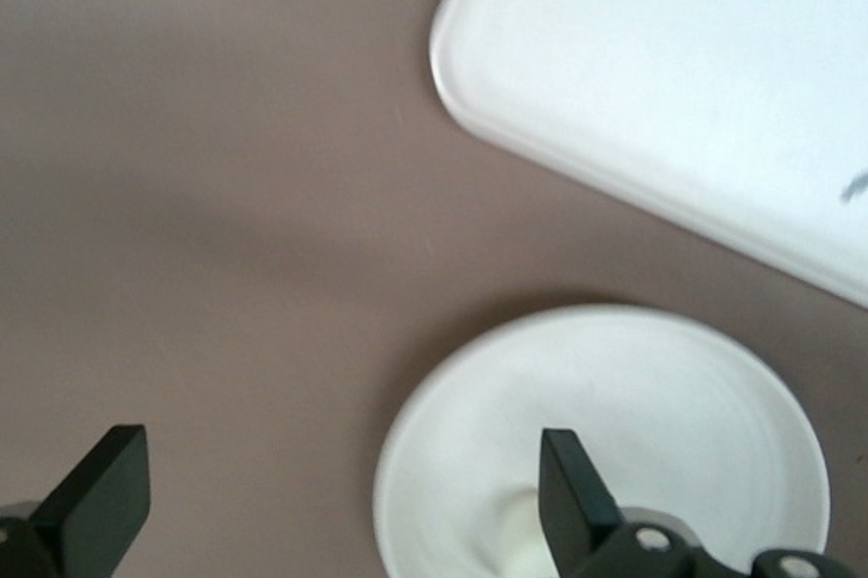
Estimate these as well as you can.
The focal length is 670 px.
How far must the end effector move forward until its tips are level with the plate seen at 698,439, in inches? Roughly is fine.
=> 5 in.
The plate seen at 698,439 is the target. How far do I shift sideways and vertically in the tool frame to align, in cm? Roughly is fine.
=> Right by 15 cm, then down by 5 cm.
